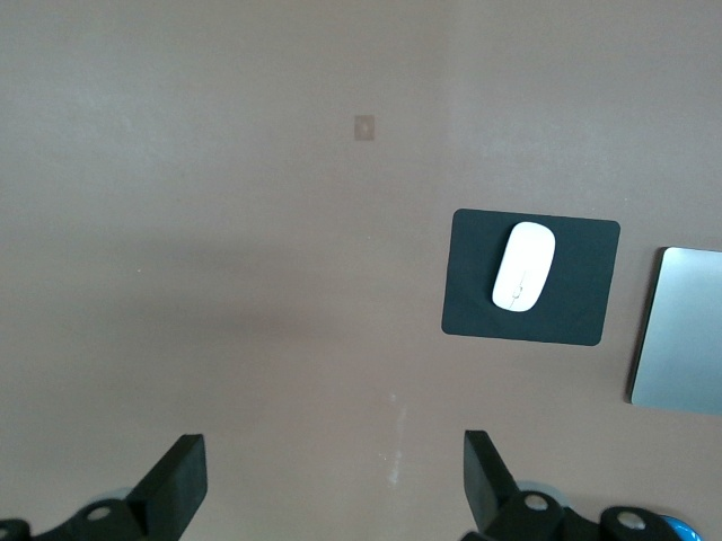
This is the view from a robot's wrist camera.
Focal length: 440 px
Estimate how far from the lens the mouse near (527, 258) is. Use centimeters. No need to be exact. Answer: Looks like 53 cm.
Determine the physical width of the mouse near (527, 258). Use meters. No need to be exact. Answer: The mouse near (527, 258): about 0.06 m.
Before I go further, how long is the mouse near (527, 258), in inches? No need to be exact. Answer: Looks like 4 in.
